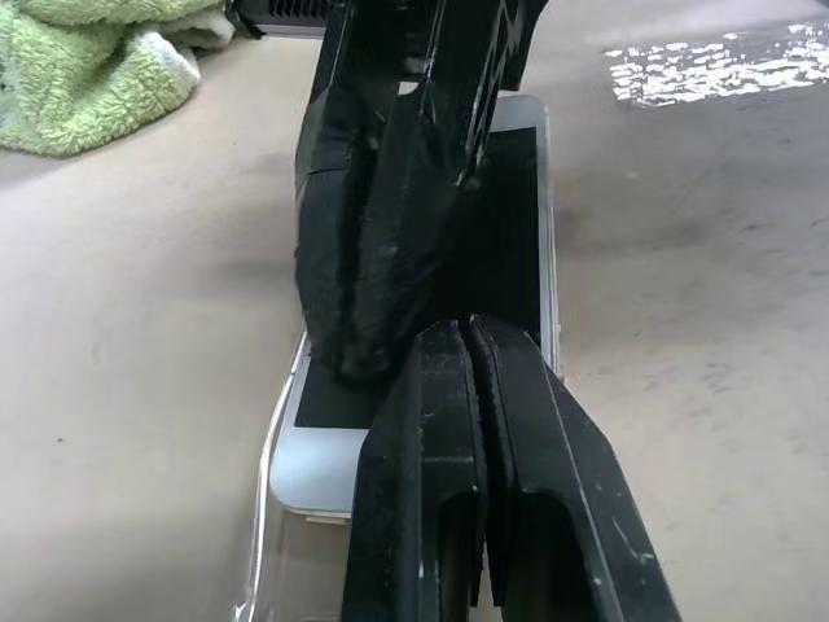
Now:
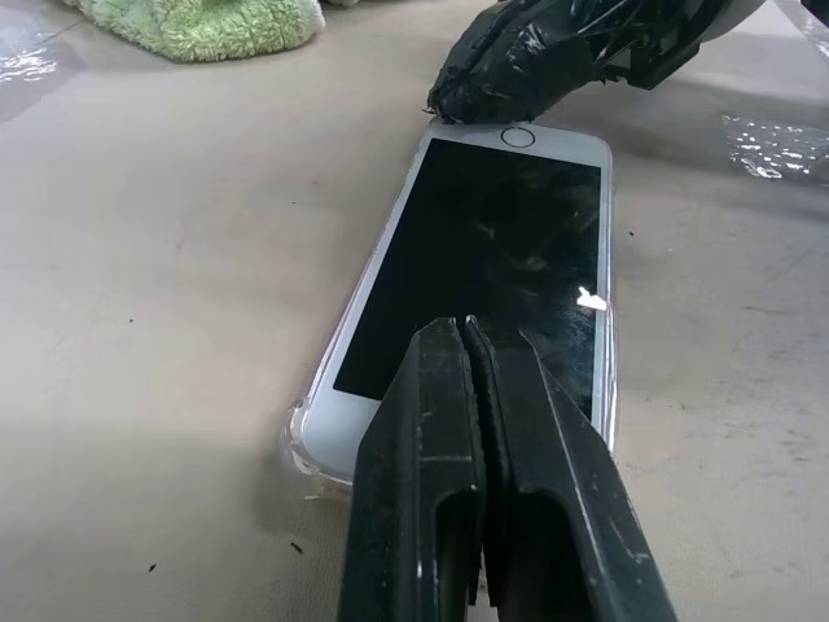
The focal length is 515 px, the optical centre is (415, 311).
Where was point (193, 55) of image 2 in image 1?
[77, 146]
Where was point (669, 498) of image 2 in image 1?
hidden
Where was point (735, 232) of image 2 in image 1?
[631, 173]
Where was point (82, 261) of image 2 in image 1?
[6, 392]
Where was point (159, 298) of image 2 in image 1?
[87, 408]
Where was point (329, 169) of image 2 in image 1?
[227, 226]
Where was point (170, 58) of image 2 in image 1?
[56, 156]
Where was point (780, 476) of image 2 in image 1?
[704, 413]
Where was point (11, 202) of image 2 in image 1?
out of view
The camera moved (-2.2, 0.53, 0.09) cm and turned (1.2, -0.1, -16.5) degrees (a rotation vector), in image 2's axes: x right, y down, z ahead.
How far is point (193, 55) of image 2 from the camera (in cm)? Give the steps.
Match in image 1: (77, 146)
Lens distortion: small
With the camera's turn undone = (77, 146) rotated by (-1.2, 0.1, 16.5) degrees = (140, 70)
Disparity in x = 140 − 193 = -53 px
Pixels from centre = 140 − 415 = -275 px
Depth = (focal length × move right − pixels from centre × move ahead) ÷ disparity = (515 × (-2.2) − (-275) × 0.09) ÷ (-53) = (-1133 − (-24.75)) ÷ (-53) = -1108.25 ÷ (-53) = 20.9 cm
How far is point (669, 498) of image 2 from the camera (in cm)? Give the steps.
Match in image 1: hidden, so can't triangulate
Estimated depth ≈ 9.3 cm
